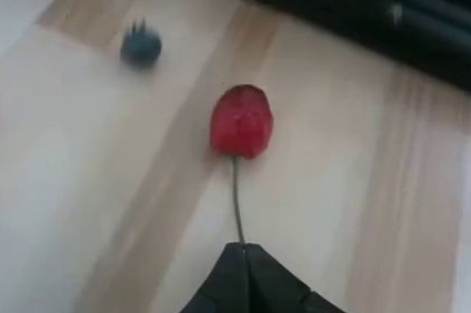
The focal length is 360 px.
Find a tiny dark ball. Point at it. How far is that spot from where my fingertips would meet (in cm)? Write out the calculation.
Where the fingertips would meet: at (242, 258), depth ≈ 10.9 cm
Tiny dark ball: at (141, 49), depth ≈ 12.7 cm
Ahead = object depth - fingertip depth = 12.7 - 10.9 = 1.8 cm
Right of the fingertips ≈ -3.4 cm
Down from the fingertips ≈ -7.1 cm
Distance = √(ahead² + right² + down²) = √(1.8² + (-3.4)² + (-7.1)²) = 8.1 cm
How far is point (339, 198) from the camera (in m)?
0.126
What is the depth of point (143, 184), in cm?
11.6
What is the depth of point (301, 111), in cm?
13.8
